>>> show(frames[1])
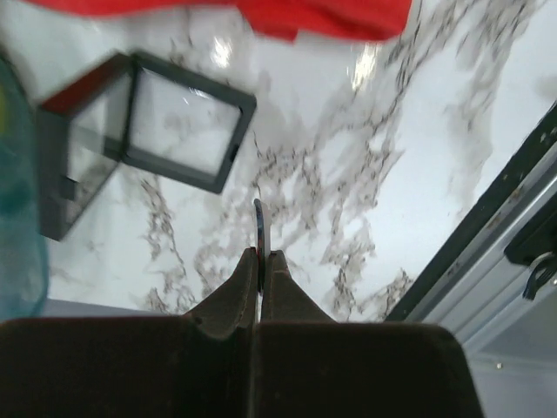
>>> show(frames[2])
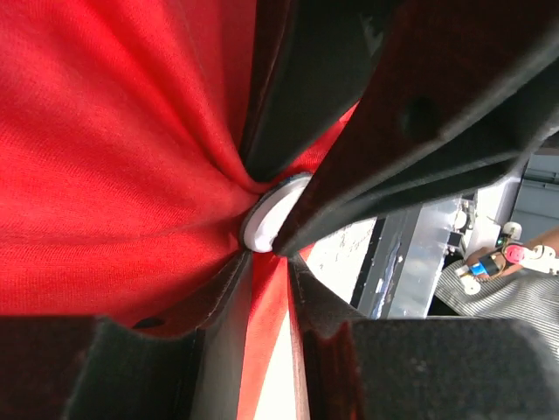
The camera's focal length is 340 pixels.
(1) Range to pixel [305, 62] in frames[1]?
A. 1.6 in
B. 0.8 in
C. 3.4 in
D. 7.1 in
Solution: D
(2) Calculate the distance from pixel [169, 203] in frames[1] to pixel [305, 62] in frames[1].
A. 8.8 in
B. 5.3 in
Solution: B
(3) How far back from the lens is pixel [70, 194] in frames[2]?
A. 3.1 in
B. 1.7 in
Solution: A
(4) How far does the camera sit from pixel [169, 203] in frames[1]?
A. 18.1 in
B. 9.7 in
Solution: B
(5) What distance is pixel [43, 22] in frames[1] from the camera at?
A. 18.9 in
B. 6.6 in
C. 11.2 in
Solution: B
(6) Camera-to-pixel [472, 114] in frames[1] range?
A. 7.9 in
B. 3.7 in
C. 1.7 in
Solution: A
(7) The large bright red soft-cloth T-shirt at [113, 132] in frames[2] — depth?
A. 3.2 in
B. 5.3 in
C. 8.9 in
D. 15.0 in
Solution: A
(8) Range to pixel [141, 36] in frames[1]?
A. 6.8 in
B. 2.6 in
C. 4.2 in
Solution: A
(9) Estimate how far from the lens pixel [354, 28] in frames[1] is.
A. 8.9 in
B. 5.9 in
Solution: B
